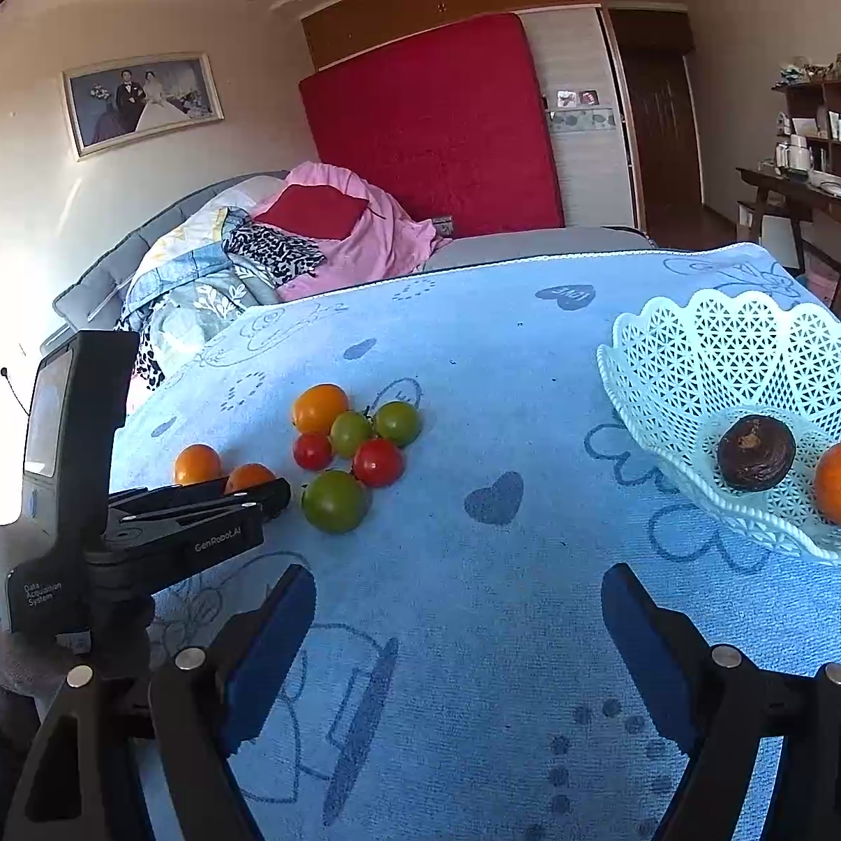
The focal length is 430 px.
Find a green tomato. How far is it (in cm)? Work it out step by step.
Pixel: (333, 502)
Edges: (312, 481), (357, 525)
Apparent span = sqrt((357 - 312)^2 + (525 - 481)^2) = 63 px
Real span ≈ 3.5 cm
Depth = focal length * real span / apparent span = 430 * 3.5 / 63 = 23.9 cm
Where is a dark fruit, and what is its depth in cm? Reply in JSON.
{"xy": [756, 451], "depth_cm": 16.5}
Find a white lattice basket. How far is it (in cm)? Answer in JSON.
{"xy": [705, 363], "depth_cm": 23.7}
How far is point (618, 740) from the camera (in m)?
0.123
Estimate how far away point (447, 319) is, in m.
0.421
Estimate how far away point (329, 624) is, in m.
0.191
